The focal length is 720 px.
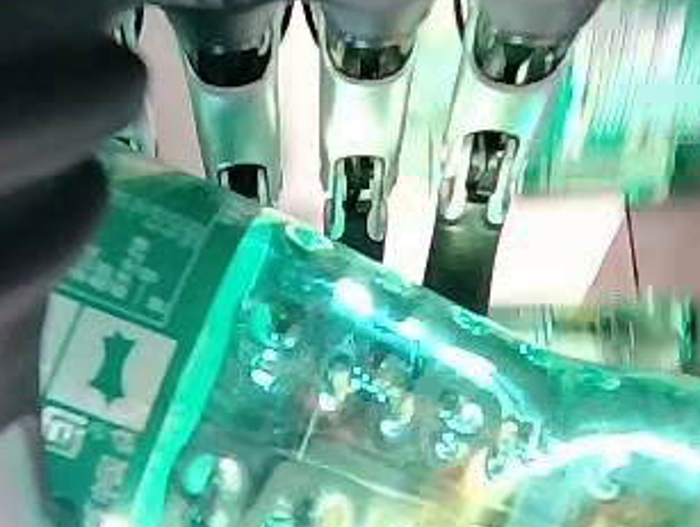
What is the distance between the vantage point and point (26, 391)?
6.5 cm

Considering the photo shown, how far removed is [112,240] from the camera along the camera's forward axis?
9.4cm

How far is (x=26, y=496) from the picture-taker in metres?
0.07

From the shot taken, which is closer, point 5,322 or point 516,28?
point 5,322

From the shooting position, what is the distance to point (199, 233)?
3.84 inches

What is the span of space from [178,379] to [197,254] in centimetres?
1.7

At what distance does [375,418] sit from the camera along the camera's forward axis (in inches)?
3.87

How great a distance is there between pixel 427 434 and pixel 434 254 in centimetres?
5.5

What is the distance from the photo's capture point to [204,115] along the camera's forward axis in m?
0.13

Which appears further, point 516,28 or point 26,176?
point 516,28

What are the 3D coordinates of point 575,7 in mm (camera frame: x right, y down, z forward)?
(25, -29, 95)

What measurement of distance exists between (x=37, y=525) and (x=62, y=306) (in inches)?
1.11

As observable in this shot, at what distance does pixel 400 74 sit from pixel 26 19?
80mm

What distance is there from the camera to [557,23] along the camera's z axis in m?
0.10

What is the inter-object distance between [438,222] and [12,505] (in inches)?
3.72

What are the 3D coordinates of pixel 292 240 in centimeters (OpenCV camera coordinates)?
(-0.8, -0.3, 10.4)

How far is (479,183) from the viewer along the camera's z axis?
5.24 inches

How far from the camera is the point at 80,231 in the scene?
0.06 meters

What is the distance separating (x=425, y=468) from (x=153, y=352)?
40 mm

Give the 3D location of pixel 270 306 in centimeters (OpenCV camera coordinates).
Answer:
(-1.1, 0.6, 9.8)
